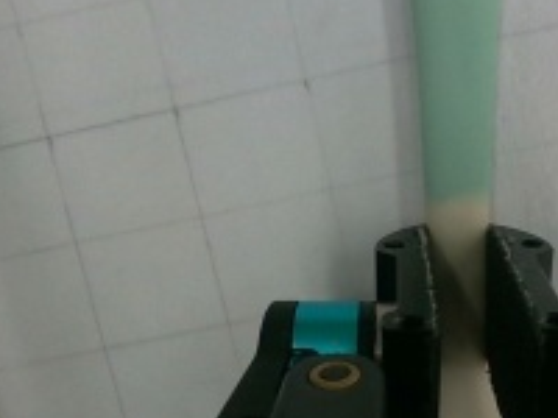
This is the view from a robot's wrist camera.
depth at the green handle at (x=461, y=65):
10.4 cm.
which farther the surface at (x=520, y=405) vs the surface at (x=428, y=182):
The surface at (x=428, y=182).
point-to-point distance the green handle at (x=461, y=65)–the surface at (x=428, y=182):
2.1 cm.
